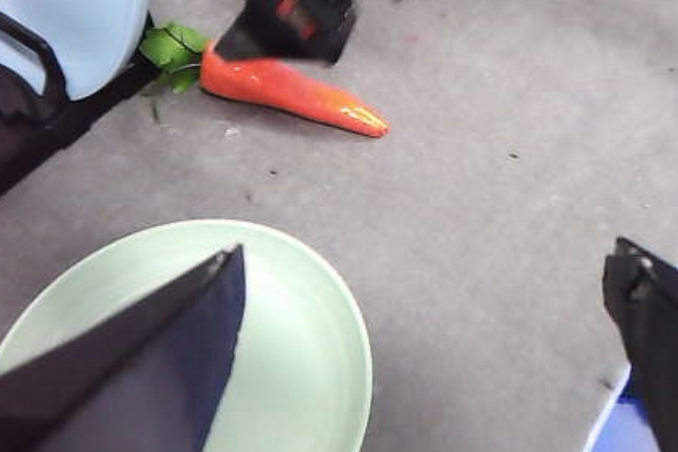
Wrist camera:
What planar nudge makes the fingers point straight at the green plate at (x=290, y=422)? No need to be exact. left by 7 cm, then down by 21 cm
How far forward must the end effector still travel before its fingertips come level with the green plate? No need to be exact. 19 cm
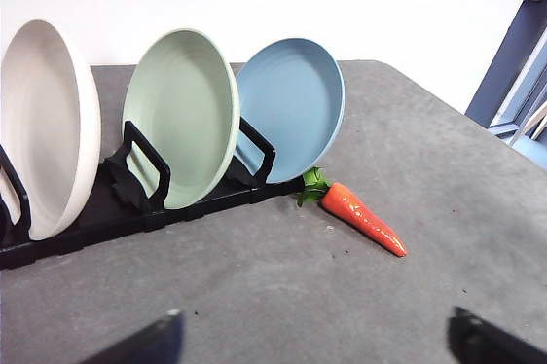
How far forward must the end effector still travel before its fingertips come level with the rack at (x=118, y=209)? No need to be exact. 37 cm
